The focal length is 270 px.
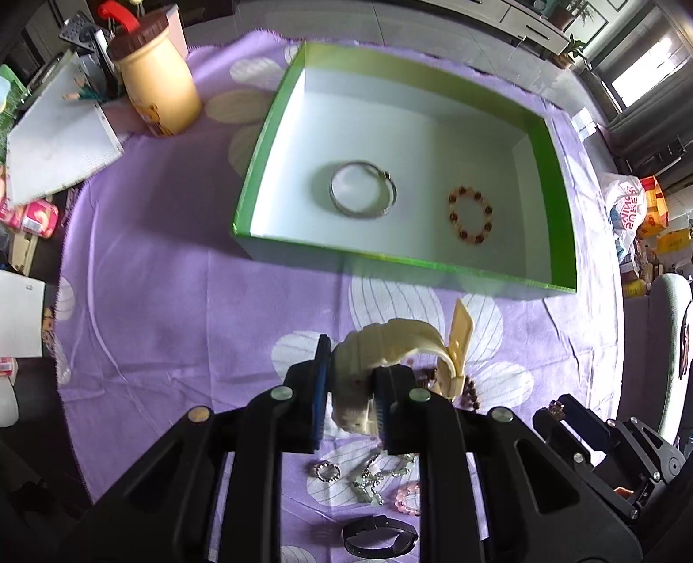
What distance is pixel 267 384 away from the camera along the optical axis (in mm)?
202

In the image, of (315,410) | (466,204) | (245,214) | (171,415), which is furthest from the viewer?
(466,204)

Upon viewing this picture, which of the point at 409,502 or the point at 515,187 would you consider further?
the point at 515,187

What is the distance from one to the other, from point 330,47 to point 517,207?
0.261 meters

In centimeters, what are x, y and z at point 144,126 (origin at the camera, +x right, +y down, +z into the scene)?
(-23.5, -17.7, 21.0)

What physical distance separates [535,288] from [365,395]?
0.169m

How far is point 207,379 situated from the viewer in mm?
195

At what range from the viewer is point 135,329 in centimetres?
19.0

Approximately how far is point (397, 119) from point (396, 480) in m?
0.365

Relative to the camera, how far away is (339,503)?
0.626ft

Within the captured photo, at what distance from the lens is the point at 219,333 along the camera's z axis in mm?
203

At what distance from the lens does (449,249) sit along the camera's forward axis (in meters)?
0.238

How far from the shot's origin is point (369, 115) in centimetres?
25.1

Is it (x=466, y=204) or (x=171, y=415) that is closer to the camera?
(x=171, y=415)

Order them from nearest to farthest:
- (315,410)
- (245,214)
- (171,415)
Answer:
(315,410), (245,214), (171,415)

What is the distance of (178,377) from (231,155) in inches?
8.29

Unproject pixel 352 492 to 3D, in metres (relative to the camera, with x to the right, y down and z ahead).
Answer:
(0.004, 0.194, 0.194)

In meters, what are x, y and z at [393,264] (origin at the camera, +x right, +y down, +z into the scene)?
(0.028, -0.010, 0.163)

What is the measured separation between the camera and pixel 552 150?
20.1cm

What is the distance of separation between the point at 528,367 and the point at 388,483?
0.185 metres

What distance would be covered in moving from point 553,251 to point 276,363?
0.897ft

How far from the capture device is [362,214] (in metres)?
0.231
